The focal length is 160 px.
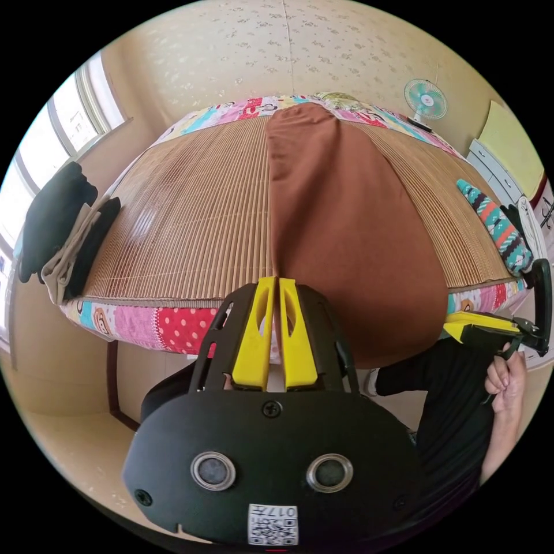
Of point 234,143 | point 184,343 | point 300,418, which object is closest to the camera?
point 300,418

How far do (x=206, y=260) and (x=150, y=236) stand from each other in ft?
0.567

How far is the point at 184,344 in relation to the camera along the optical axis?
19.0 cm

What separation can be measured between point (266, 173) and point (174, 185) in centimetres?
25.0

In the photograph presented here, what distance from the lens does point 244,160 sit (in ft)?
1.046

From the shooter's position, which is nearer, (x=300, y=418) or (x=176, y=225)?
(x=300, y=418)

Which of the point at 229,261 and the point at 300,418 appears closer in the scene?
the point at 300,418

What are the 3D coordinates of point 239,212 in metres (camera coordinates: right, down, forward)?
(-0.063, -0.115, 0.244)

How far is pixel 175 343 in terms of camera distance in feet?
0.627

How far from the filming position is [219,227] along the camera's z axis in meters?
0.235

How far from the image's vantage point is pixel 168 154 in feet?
1.396

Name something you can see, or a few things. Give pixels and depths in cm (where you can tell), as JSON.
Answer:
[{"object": "brown long pants", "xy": [345, 219]}, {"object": "fan", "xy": [425, 100]}, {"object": "bamboo mat", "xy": [184, 219], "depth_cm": 25.7}, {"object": "patterned cloth", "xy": [498, 228]}]

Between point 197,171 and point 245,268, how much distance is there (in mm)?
345

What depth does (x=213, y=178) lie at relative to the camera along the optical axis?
11.96 inches

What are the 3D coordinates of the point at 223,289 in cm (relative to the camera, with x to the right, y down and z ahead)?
(-6.8, 0.8, 19.1)

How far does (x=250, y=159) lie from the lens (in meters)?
0.319

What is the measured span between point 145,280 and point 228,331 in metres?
0.240

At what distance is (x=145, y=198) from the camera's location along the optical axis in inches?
12.61
